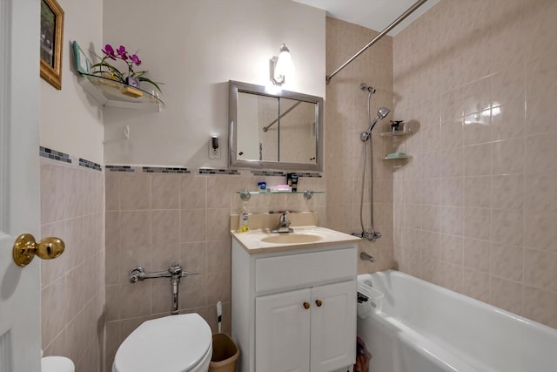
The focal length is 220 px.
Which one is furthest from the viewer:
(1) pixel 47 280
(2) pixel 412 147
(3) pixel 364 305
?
(2) pixel 412 147

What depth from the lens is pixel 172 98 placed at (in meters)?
1.34

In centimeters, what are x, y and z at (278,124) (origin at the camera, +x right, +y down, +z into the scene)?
(0, -45, 158)

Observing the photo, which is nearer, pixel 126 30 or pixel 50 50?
pixel 50 50

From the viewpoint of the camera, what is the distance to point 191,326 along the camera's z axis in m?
1.07

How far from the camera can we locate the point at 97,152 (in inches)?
45.3

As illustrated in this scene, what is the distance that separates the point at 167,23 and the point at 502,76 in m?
2.08

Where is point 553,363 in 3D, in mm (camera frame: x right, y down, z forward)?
(1358, 878, 1079)

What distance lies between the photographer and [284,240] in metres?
1.44

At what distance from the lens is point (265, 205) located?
1.55m

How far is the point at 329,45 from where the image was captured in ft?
6.02

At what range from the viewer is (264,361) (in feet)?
3.51

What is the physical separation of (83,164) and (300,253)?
1.12 metres

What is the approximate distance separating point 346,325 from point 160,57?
1.93 m

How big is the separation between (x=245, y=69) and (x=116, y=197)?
114 cm

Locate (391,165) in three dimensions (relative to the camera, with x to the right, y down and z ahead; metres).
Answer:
(1.06, -0.19, 2.05)

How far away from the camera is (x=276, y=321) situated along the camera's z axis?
3.60ft

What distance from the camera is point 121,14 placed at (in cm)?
124

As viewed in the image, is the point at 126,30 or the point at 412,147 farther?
the point at 412,147

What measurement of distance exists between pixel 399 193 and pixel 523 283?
95cm

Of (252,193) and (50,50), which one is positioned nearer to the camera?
(50,50)

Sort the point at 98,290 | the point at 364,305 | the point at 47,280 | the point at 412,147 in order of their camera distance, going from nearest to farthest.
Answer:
the point at 47,280
the point at 98,290
the point at 364,305
the point at 412,147

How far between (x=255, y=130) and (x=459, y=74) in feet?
4.99
